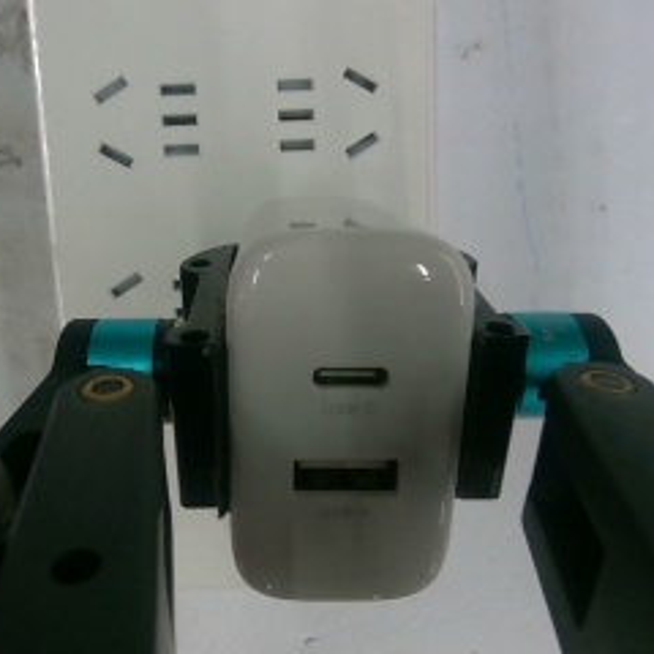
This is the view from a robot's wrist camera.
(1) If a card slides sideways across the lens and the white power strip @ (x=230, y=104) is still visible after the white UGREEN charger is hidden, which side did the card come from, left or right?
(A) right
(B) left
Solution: A
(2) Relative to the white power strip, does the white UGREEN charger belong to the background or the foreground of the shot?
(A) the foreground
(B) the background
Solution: A
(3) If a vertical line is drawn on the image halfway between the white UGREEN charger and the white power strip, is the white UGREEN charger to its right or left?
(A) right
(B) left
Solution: A
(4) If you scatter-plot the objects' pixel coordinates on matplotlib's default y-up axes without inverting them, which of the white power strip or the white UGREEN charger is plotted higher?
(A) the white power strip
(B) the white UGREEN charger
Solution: B
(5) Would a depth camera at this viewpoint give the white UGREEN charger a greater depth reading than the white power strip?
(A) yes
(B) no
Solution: B
